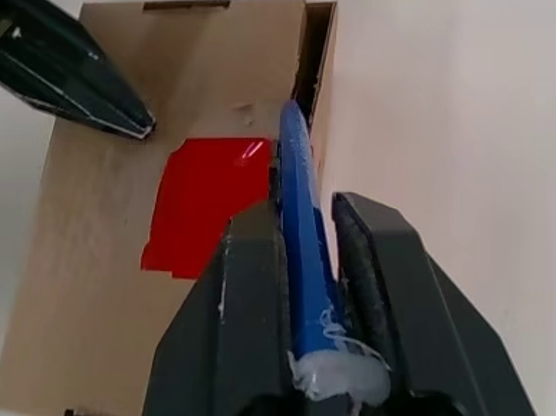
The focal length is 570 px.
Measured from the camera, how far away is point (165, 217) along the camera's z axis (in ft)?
0.55

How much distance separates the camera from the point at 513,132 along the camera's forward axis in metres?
0.23

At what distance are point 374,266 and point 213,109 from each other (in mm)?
113

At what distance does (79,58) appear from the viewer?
17.2 centimetres

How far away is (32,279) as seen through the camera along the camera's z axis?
6.92 inches

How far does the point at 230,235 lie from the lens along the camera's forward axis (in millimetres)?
79

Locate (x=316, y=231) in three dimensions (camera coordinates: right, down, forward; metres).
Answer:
(0.006, 0.003, 0.082)

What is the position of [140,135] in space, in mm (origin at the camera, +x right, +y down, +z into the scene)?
(-42, -23, 174)

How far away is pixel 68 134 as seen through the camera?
186 millimetres

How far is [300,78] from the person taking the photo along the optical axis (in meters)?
0.18

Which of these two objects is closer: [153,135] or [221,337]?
[221,337]

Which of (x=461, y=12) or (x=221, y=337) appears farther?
(x=461, y=12)

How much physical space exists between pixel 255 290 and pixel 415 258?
0.069ft

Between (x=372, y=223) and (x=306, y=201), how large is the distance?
0.01m

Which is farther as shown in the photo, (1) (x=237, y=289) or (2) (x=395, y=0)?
(2) (x=395, y=0)

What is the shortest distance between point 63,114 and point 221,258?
126mm

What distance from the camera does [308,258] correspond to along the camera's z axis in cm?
7.6

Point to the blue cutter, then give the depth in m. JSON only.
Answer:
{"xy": [302, 213], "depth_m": 0.085}
